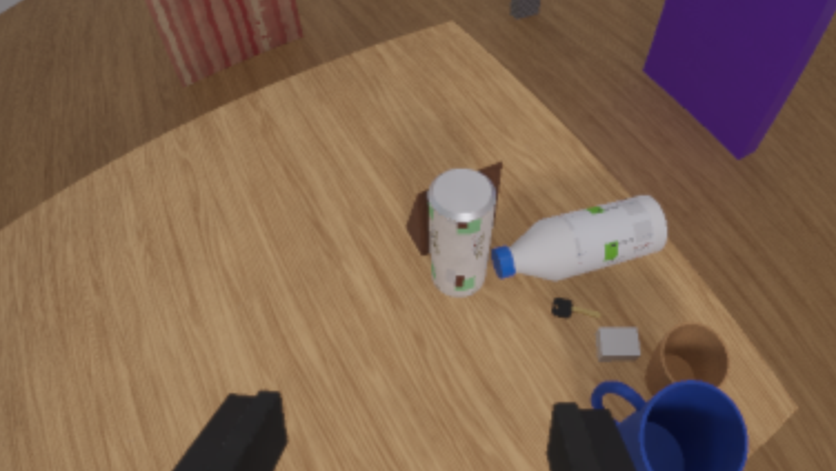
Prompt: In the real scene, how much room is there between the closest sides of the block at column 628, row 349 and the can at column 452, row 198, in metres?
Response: 0.120

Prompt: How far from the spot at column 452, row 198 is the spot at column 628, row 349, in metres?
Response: 0.218

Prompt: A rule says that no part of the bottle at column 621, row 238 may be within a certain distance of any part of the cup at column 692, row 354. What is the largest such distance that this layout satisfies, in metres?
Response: 0.090

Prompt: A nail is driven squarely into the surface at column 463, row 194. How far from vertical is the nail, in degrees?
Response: 0

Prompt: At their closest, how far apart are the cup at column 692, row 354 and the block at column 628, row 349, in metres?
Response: 0.010

